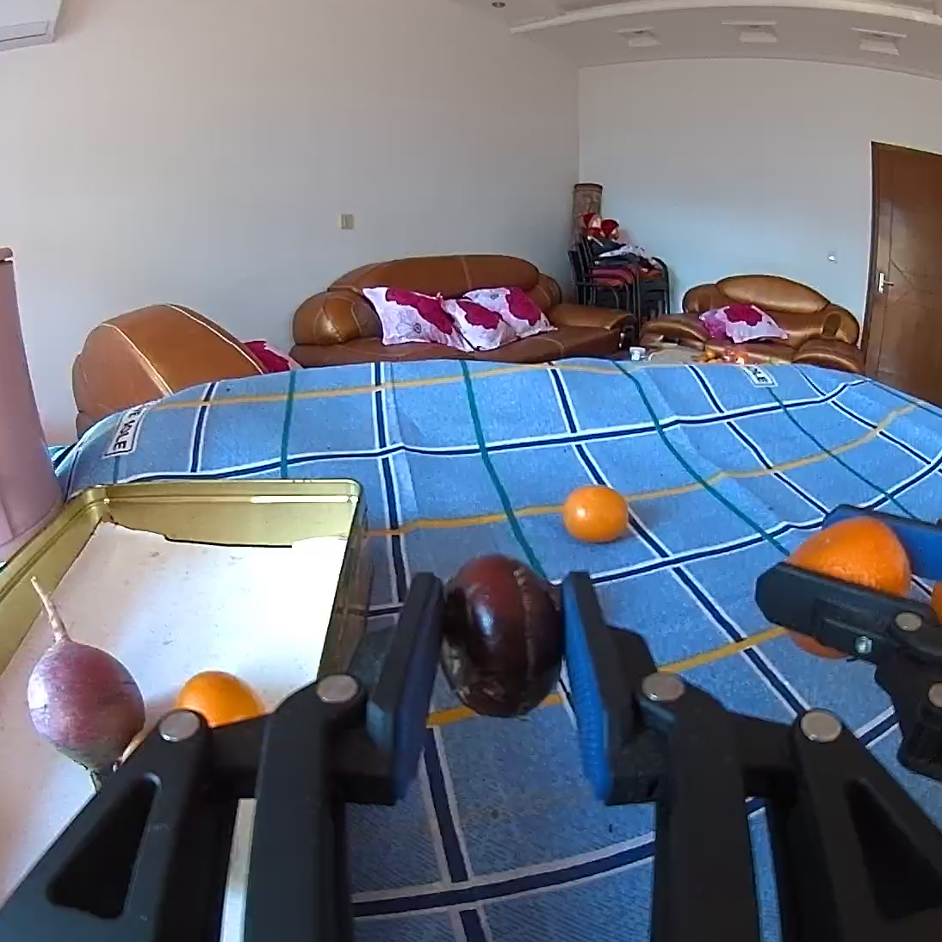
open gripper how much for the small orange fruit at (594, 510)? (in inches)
~1.6 in

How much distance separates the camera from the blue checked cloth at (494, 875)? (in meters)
~0.128 m

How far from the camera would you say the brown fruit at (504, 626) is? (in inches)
~4.1 in

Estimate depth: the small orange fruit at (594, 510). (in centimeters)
~31.1 cm

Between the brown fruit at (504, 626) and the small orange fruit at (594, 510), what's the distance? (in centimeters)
~21.4 cm

